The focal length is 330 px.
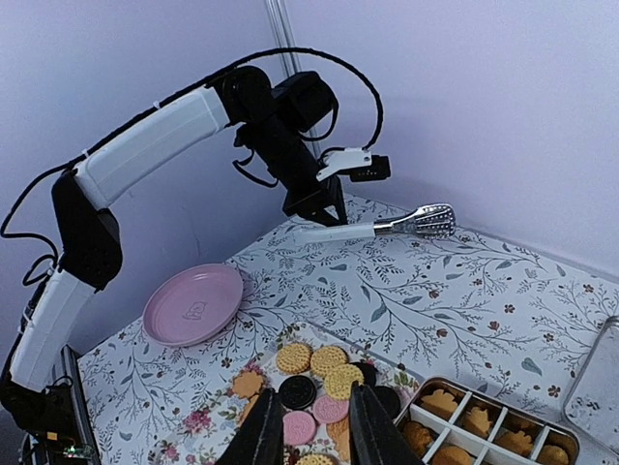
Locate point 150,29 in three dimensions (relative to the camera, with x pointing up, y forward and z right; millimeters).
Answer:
(377, 491, -301)

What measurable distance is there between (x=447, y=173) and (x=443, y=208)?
86mm

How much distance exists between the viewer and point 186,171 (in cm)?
63.7

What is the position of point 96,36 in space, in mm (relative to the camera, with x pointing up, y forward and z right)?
(344, 430, -381)

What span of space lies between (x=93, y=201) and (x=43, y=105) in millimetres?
319

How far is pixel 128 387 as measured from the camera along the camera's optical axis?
0.428 metres

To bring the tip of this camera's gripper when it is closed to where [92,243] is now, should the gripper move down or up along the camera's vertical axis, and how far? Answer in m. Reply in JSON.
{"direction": "up", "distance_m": 0.038}

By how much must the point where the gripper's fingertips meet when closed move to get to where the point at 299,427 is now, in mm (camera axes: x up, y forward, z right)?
(-170, 234, -14)

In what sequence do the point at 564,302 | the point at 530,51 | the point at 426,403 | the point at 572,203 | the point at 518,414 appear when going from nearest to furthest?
the point at 518,414, the point at 426,403, the point at 530,51, the point at 564,302, the point at 572,203

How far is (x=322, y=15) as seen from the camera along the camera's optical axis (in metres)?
0.574

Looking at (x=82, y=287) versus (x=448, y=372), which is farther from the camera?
(x=448, y=372)

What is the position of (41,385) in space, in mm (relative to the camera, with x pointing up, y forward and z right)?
(-202, 297, -352)

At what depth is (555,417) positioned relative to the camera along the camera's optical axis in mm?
253

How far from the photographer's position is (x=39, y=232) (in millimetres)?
462

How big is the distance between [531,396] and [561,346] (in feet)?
0.286

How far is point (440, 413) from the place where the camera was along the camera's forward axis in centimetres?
28.9

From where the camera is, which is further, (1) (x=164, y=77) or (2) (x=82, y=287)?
(1) (x=164, y=77)

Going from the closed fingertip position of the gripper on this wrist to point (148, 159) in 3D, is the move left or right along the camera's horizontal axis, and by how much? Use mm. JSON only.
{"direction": "left", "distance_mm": 172}

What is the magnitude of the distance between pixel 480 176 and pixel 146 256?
0.659 meters

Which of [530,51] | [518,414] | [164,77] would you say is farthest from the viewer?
[164,77]

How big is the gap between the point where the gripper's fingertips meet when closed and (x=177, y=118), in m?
0.314

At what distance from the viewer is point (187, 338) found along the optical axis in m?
0.494

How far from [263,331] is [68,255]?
0.301 meters

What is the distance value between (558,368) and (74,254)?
571 mm

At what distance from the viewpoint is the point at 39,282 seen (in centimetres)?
47.6

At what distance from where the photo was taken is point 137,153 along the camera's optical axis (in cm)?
30.6

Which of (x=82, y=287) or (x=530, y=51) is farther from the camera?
(x=530, y=51)
